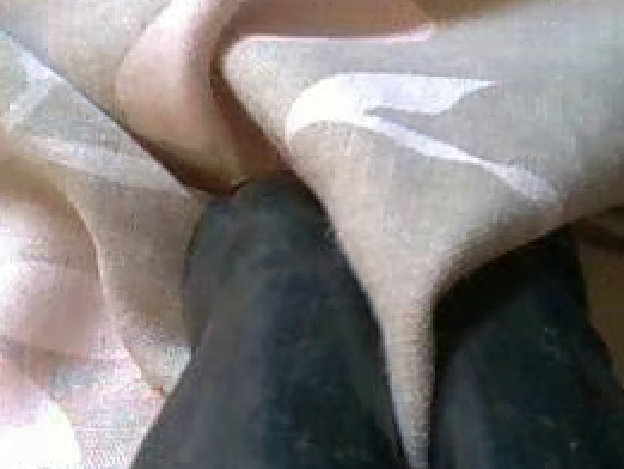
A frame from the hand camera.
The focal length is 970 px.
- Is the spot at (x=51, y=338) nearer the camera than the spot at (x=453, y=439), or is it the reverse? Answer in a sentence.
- Out of the spot at (x=51, y=338) and the spot at (x=453, y=439), closest to the camera is the spot at (x=453, y=439).
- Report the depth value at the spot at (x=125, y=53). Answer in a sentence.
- The distance from the camera to the spot at (x=125, y=53) is 8.9 centimeters.
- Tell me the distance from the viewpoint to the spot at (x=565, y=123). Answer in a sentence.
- The camera is separated from the spot at (x=565, y=123) by 7.4 centimeters.
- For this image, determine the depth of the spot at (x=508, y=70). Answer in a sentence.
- Seen from the camera, the spot at (x=508, y=70) lies at a depth of 7.8 centimeters.
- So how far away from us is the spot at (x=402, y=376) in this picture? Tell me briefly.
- The depth at the spot at (x=402, y=376) is 6.0 centimeters.
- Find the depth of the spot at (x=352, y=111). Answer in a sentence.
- The z-distance from the camera to the spot at (x=352, y=111) is 7.1 centimeters.
